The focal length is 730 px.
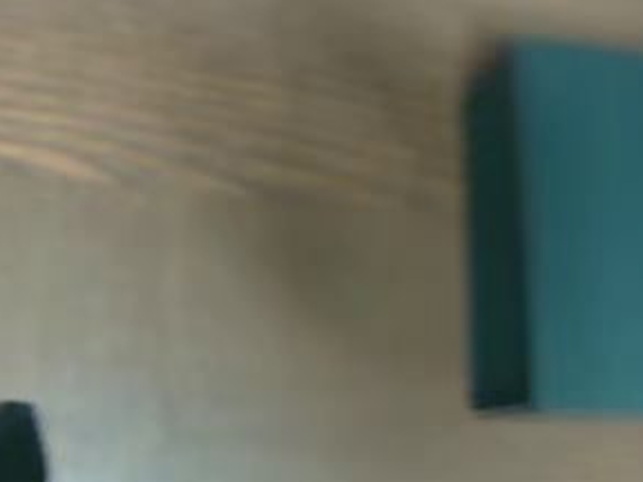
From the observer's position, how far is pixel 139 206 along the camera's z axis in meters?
0.39

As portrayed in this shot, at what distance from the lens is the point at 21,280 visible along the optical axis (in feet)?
1.22

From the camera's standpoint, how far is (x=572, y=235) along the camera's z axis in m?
0.34

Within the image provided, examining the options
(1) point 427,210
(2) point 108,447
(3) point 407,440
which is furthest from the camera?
(1) point 427,210

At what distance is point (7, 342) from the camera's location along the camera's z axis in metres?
0.36

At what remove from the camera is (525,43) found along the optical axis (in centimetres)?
36.2

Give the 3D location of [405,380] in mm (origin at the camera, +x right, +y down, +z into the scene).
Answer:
(45, 74, 391)

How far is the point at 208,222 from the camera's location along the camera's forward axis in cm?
39.6

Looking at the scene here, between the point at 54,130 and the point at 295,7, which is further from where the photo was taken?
the point at 295,7

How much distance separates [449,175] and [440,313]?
0.08m

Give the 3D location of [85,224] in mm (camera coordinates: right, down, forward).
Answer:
(-122, -9, 385)

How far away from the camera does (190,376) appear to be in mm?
374

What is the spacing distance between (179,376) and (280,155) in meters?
0.13

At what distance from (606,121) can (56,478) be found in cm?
31.7

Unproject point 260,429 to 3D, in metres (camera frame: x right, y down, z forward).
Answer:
(-0.030, 0.094, 0.373)

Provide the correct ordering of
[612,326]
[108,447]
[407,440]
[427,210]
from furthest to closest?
[427,210]
[407,440]
[108,447]
[612,326]

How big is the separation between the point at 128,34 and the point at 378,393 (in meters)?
0.25

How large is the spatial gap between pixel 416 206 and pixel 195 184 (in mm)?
125

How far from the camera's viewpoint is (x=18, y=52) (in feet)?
1.32

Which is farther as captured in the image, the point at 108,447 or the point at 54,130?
the point at 54,130

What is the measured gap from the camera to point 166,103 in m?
0.41

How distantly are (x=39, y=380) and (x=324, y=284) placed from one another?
0.489 feet

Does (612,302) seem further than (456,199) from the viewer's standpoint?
No
